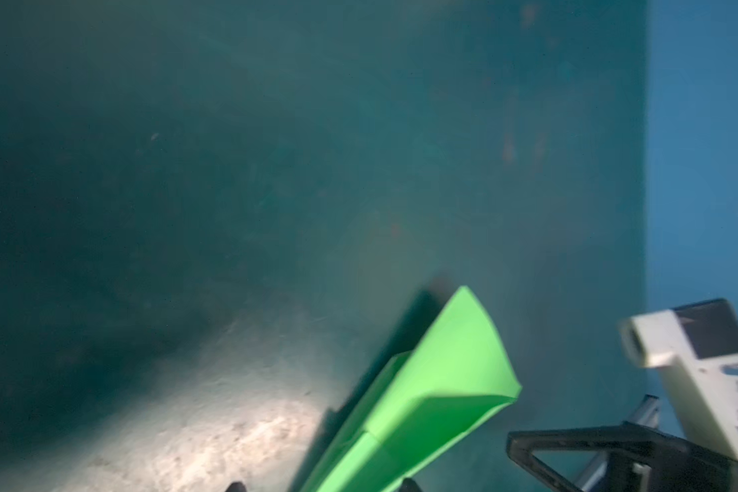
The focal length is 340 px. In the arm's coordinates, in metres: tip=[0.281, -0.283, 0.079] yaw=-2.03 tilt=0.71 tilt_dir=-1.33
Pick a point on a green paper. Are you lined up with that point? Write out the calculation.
Green paper: at (445, 386)
Going straight down, the gripper lands at: (235, 403)
Gap right in the image ≈ 0.130 m
Gap up in the image ≈ -0.013 m (measured parallel to the ground, though from here the point appears above the landing spot)
Image right, in the arm's axes = (cos(yaw), sin(yaw)) = (cos(-2.03), sin(-2.03)) = (-0.443, -0.896)
Image up, in the arm's axes = (-sin(yaw), cos(yaw)) = (0.896, -0.443)
Move = gap right × image right + gap up × image up = 0.130 × (-0.443, -0.896) + (-0.013) × (0.896, -0.443) = (-0.069, -0.111) m
New position = tip + move = (0.281, -0.283) + (-0.069, -0.111) = (0.212, -0.394) m
Length of the move = √((-0.069)² + (-0.111)²) = 0.131 m
Lined up (within 0.02 m)? 0.131 ≥ 0.02, so no
